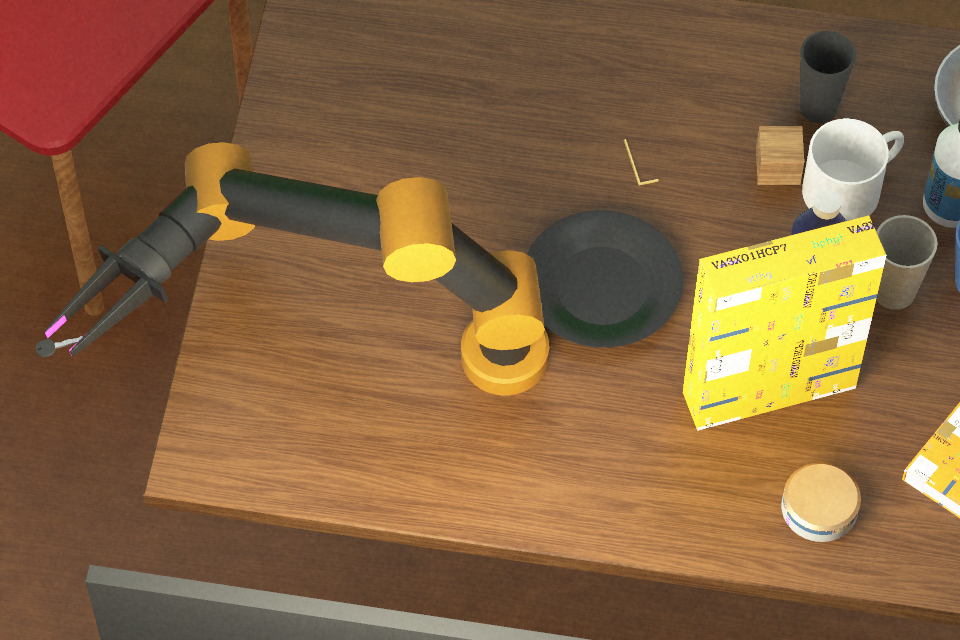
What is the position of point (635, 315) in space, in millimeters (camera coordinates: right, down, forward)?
(179, -5, 3387)

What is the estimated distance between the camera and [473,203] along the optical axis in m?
3.470

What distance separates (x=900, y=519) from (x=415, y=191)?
0.665m

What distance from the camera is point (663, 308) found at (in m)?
3.379

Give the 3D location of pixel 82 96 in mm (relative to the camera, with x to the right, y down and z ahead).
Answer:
(-542, -305, 4013)

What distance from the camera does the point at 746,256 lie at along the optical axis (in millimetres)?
3093

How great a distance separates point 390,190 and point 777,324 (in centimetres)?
44.1

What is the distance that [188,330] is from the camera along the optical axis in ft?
11.094

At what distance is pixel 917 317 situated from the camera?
3.393 meters

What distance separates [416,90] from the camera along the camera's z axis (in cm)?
355.3

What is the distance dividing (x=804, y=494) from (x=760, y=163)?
43.3 cm

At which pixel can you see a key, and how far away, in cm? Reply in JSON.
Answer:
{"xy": [50, 346], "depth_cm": 322.7}

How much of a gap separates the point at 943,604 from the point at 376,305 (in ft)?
2.398

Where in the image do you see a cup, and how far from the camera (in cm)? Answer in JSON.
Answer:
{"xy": [824, 74], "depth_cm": 343.0}

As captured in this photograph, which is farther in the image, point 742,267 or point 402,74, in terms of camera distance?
point 402,74

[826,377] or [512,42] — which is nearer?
[826,377]

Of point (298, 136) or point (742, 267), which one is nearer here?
point (742, 267)

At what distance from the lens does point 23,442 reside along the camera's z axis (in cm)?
426.2

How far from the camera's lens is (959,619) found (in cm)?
321.1
